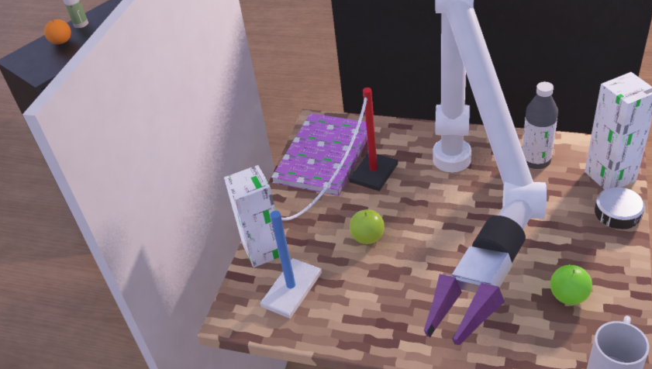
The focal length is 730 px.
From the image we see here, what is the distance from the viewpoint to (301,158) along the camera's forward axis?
1.582m

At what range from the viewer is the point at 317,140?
161.9 cm

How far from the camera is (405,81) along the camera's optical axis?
2021 millimetres

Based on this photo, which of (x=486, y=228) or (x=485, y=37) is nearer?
(x=486, y=228)

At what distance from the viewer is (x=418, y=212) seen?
145.3 centimetres

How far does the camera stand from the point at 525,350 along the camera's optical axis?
1206 millimetres

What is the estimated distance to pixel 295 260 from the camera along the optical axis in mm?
1379

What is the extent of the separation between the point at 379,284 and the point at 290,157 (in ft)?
1.283

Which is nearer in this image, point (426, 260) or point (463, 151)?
point (426, 260)

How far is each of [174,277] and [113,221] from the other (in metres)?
0.271

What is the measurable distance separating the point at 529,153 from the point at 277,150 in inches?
62.59

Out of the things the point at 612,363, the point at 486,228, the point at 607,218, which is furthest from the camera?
the point at 607,218

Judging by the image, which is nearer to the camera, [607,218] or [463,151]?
[607,218]

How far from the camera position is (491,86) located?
1.238 meters

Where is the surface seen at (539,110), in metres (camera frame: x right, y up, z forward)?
(0.411, 0.143, 1.413)

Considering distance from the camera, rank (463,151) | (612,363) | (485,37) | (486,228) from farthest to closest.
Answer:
(485,37) → (463,151) → (486,228) → (612,363)

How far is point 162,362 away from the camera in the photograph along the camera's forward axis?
1421 mm

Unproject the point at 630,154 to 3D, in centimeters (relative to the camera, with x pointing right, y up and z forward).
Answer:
(57.7, 5.6, 138.6)

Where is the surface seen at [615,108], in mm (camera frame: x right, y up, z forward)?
(523, 138, 1320)

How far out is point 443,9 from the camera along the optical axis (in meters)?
1.291

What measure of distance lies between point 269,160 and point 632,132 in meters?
0.888

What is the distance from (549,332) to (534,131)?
415mm

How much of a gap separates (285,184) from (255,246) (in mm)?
226
